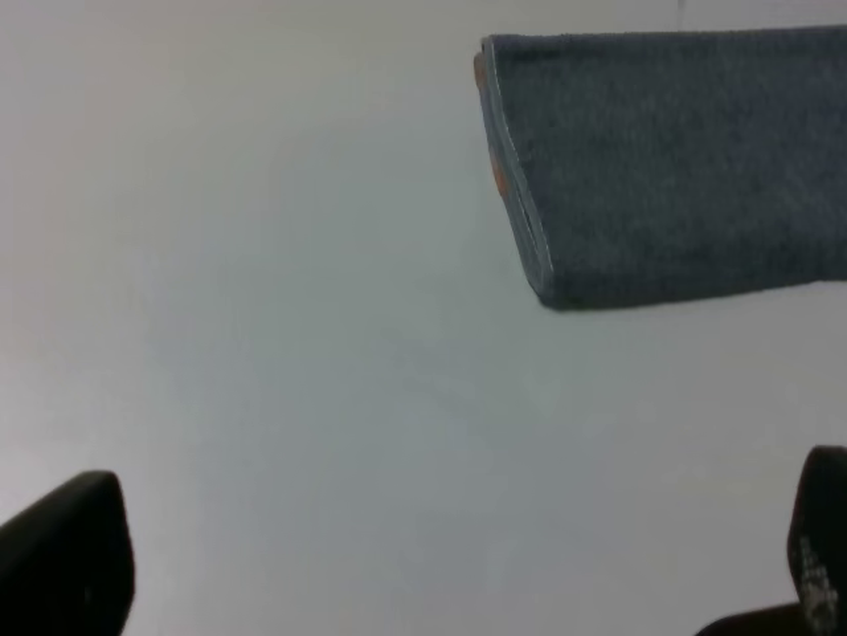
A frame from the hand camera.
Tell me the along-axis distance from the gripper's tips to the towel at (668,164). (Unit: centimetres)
Depth-wise, along the approach, the towel at (668,164) lies in front of the fingers by 31.5cm.
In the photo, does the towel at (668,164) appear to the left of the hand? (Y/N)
N
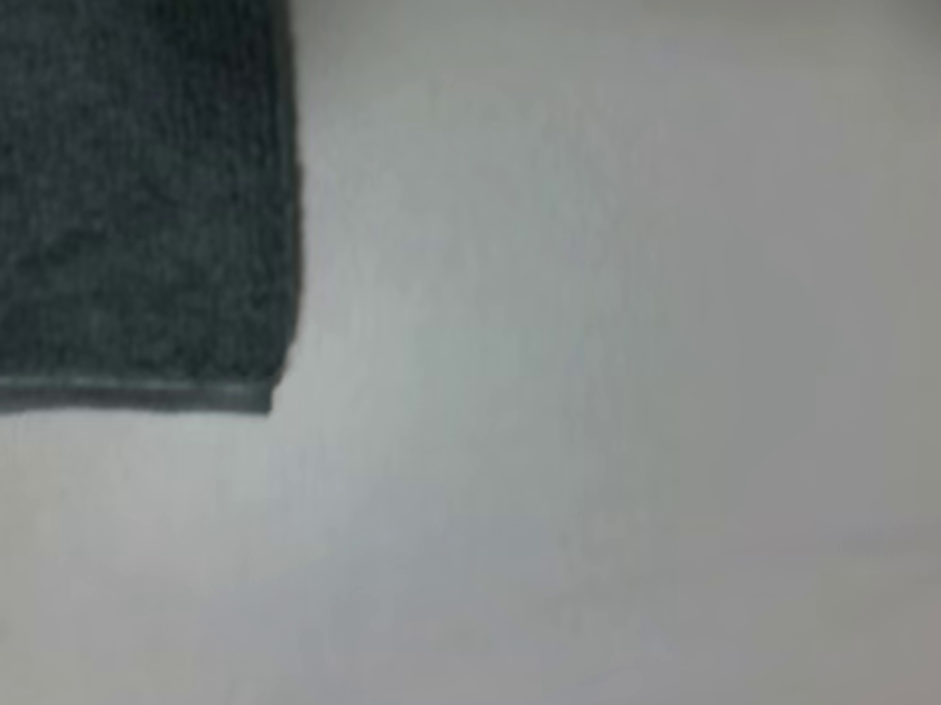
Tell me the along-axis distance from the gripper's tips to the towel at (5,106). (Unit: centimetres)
Depth-wise, along the approach, the towel at (5,106) lies in front of the fingers by 8.3cm.
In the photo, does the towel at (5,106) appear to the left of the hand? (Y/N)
Y
